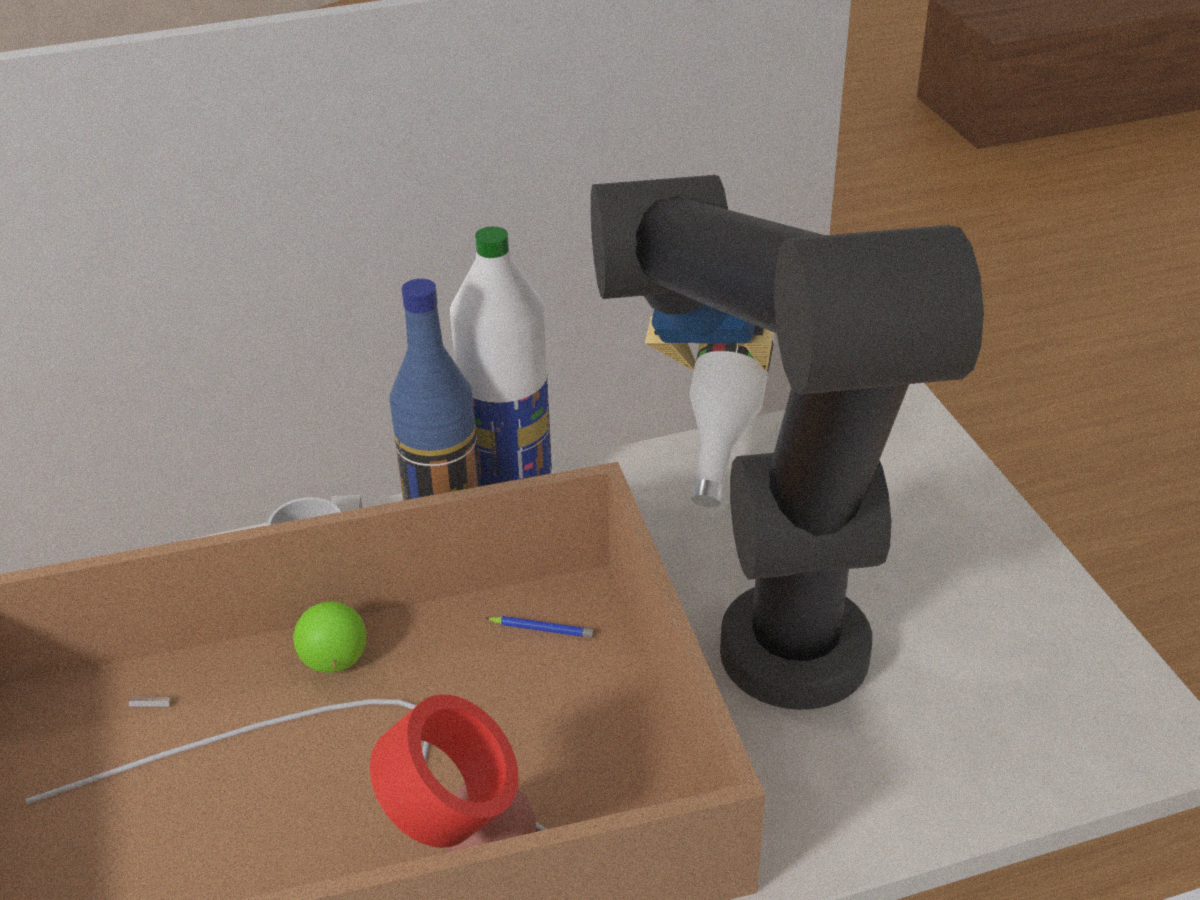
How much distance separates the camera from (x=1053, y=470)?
105.05 inches

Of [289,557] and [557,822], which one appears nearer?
[557,822]

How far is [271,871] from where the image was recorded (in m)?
1.14

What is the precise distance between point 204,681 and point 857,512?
601 millimetres

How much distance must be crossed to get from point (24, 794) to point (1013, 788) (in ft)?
2.70

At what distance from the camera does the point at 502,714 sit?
49.83 inches

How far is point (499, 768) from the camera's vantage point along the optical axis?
107.7cm

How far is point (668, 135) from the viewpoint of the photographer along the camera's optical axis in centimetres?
167.6

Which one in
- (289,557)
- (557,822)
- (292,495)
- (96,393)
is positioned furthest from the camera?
(292,495)

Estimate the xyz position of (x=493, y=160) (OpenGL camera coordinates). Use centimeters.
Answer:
(-11.9, 32.5, -162.4)

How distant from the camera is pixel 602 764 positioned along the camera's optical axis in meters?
1.22

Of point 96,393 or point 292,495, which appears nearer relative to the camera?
point 96,393

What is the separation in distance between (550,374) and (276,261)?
38.5 centimetres

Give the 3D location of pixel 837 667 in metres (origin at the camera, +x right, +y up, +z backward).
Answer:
(0.207, -0.189, -1.259)

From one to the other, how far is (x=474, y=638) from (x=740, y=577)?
0.26 m

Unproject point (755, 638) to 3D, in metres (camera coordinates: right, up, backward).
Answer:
(0.138, -0.168, -1.288)

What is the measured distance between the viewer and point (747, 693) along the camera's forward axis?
1.28 metres

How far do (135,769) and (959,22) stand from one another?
9.958ft

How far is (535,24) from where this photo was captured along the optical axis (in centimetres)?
154.4

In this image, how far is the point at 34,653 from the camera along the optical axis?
129.2 centimetres

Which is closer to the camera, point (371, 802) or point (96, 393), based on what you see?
point (371, 802)

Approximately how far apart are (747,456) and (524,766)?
0.32m

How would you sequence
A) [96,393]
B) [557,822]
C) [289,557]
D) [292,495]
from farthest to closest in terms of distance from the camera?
[292,495] > [96,393] > [289,557] > [557,822]
